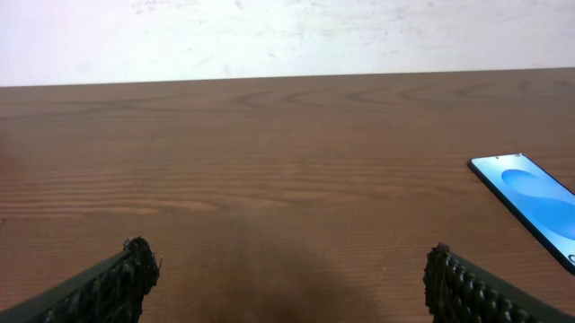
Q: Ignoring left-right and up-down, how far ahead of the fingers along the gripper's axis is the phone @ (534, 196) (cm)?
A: 18.2 centimetres
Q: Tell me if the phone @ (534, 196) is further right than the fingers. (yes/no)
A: yes
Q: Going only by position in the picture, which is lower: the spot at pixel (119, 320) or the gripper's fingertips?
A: the spot at pixel (119, 320)
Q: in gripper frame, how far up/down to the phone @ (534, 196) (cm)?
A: down: 9.1 centimetres
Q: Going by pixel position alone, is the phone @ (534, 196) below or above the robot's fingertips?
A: above
